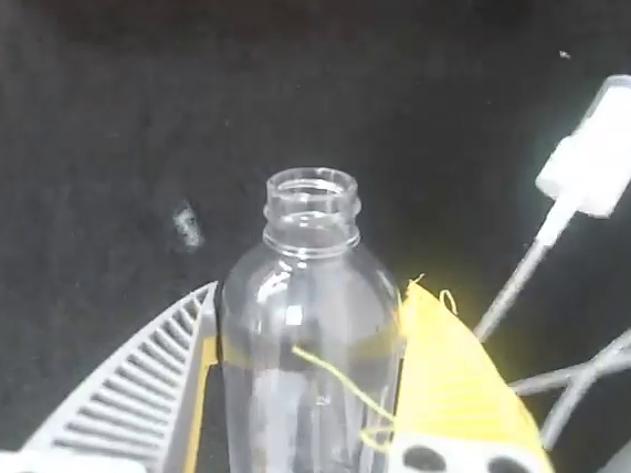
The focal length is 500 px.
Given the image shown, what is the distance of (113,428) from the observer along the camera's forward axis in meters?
0.083

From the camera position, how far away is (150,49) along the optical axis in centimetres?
16.7

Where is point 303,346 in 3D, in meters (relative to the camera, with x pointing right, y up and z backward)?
(-0.003, -0.024, -0.109)

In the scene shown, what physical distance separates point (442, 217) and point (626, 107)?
66 millimetres

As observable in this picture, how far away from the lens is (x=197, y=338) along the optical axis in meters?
0.108

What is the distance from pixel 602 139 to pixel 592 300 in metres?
0.057

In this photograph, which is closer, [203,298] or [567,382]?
[203,298]

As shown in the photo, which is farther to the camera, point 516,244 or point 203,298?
point 516,244

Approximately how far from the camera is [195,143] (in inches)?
6.75

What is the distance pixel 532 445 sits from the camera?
0.267ft

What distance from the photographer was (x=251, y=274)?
0.384ft

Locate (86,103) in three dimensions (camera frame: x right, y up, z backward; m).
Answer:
(-0.078, 0.045, -0.167)

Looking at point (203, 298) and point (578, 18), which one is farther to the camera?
point (578, 18)

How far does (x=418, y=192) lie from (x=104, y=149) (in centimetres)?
11.0

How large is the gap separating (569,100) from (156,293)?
0.160 metres

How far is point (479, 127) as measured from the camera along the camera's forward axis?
0.179m

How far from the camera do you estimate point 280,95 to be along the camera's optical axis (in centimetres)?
17.2

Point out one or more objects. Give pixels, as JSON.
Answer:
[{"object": "clear open-necked bottle", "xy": [308, 335]}]
